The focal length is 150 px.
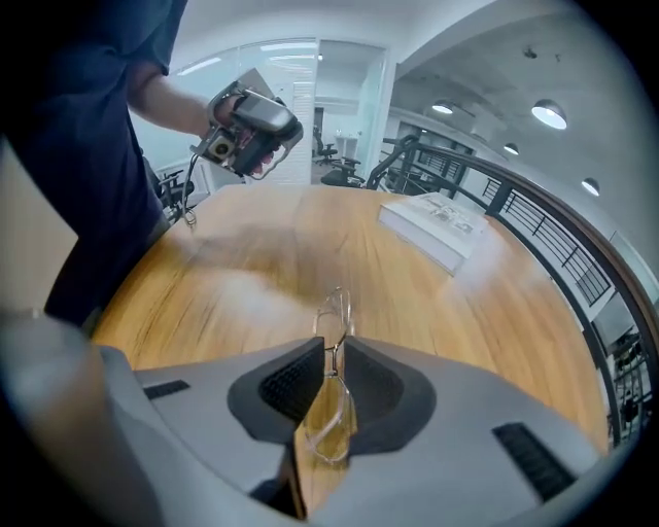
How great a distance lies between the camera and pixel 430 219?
0.808ft

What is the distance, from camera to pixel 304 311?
0.492 feet

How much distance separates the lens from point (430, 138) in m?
4.232

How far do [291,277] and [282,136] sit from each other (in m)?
0.153

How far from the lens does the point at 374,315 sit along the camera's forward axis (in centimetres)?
15.2

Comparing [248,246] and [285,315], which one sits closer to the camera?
[285,315]

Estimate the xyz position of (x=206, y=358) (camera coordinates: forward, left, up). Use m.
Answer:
(0.104, 0.113, -0.087)

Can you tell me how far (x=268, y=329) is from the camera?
132mm

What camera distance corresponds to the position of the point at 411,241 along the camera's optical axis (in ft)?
0.809

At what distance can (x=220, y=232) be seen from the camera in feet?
0.758

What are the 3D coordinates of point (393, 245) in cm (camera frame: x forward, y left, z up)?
(23.9, -9.8, 2.6)

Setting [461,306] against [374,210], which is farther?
[374,210]

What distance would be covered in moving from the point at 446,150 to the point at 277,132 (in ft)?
4.413

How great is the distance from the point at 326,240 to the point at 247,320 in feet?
0.499

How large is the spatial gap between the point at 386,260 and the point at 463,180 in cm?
771.0

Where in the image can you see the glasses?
[330, 412]

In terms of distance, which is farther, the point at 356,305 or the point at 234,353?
the point at 356,305

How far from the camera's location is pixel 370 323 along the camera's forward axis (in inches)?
5.73
